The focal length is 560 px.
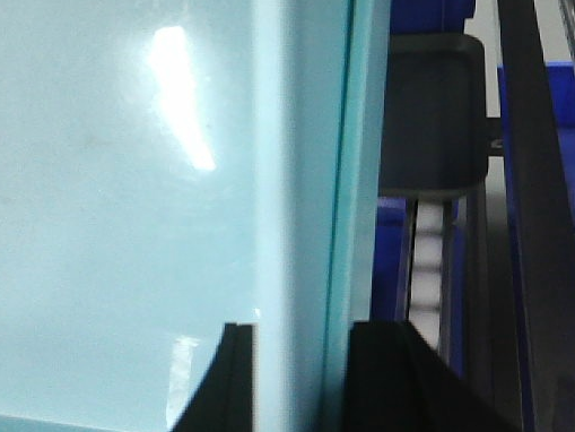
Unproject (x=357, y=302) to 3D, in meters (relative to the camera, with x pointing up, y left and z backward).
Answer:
(-0.017, -0.014, -0.111)

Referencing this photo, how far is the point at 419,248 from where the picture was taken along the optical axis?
0.457m

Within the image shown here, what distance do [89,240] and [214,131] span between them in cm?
5.8

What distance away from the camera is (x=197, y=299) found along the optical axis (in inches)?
7.50

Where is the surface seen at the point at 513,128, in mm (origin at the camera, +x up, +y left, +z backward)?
(72, -186, -454)

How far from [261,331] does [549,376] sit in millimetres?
303

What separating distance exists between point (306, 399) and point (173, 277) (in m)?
0.114

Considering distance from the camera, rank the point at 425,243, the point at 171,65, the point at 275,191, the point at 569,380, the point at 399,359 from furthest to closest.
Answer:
the point at 425,243
the point at 569,380
the point at 171,65
the point at 399,359
the point at 275,191

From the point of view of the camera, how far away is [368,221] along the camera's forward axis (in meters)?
0.135

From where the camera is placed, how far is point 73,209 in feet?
0.634

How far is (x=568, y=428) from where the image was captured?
0.303 metres

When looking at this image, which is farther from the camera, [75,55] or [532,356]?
[532,356]

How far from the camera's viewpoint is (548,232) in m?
0.392

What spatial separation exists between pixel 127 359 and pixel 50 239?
0.163ft

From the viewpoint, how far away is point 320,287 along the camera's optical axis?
0.095 metres

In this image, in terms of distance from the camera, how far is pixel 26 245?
8.01 inches

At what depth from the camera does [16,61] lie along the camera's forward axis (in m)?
0.191

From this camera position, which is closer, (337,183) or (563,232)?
(337,183)

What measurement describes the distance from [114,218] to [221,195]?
3.7 centimetres

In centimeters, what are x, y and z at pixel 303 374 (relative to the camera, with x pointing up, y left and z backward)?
(-2.3, -0.2, -8.1)

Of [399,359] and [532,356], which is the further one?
[532,356]

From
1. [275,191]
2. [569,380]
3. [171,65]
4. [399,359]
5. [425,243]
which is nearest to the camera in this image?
[275,191]

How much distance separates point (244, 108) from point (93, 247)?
7.0cm
